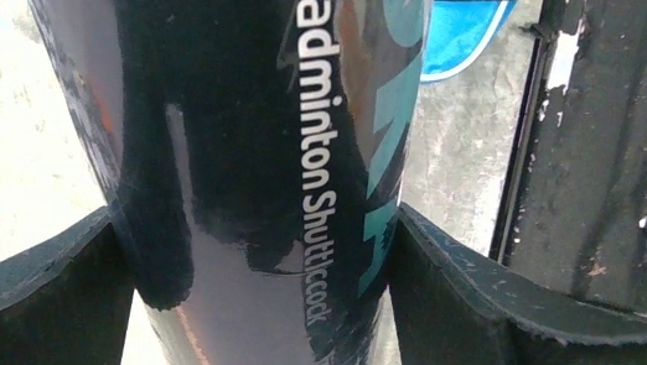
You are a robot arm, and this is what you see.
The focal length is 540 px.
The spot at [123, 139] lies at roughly 8.7 cm from the camera.
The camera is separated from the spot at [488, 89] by 28.2 cm.
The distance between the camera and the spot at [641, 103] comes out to 27.5 cm.
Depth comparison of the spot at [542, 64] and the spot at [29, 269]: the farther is the spot at [542, 64].
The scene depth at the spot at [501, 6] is 25.8 cm.
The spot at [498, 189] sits 28.5 cm from the camera.
